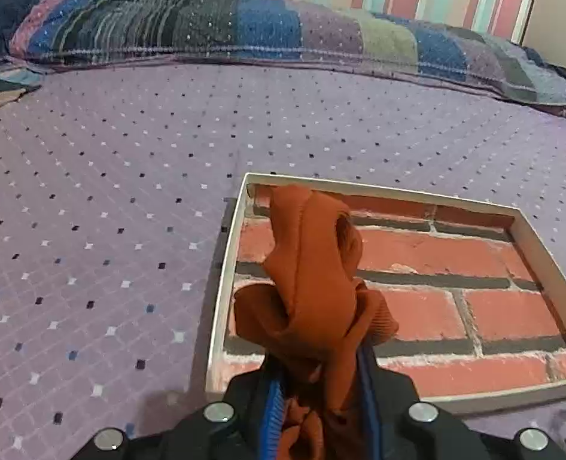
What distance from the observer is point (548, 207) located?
1.511ft

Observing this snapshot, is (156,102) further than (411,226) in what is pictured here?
Yes

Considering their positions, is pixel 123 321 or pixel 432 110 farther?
pixel 432 110

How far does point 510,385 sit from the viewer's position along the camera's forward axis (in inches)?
9.18

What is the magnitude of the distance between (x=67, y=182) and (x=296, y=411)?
0.42m

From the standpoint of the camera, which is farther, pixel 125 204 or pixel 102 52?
pixel 102 52

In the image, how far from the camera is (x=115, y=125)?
0.52 metres

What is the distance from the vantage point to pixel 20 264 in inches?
11.22

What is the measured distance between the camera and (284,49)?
83.2cm

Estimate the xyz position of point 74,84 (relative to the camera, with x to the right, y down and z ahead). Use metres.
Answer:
(-0.473, -0.326, 0.686)

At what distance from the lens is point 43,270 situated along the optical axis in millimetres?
285

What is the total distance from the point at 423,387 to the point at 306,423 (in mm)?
185

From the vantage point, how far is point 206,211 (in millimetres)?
375

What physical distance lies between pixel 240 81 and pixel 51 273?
0.58 m

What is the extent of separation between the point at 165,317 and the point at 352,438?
21.3 centimetres

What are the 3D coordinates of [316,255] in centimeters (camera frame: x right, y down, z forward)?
(0.8, 0.6, 8.8)

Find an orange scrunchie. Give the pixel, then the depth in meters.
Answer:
(310, 298), 0.083 meters

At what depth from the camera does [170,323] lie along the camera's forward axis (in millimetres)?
263
